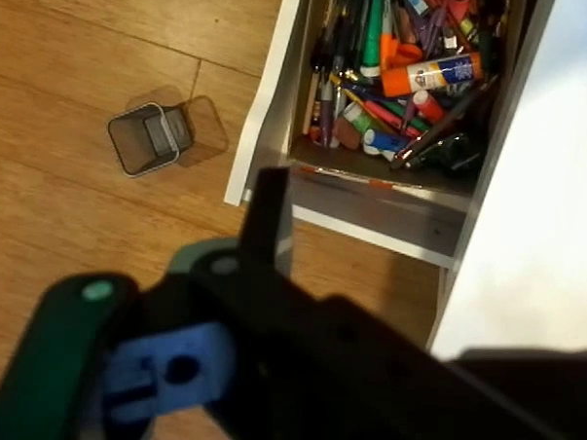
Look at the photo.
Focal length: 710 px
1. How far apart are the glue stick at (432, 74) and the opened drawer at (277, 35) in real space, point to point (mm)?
163 mm.
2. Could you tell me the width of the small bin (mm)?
123 mm.
